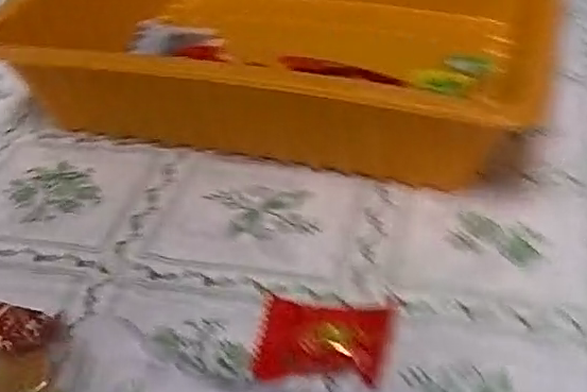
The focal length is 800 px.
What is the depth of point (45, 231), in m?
0.346
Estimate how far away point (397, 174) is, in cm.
33.8
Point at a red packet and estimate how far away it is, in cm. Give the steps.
Pixel: (304, 340)
Edge pixels: (259, 337), (387, 348)
Span in the image = sqrt((387 - 259)**2 + (348 - 337)**2) = 128 px
Physical span ~ 4.5 cm
Depth = focal length * physical span / span in the image = 800 * 4.5 / 128 = 28.1 cm
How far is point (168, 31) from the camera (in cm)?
41.8
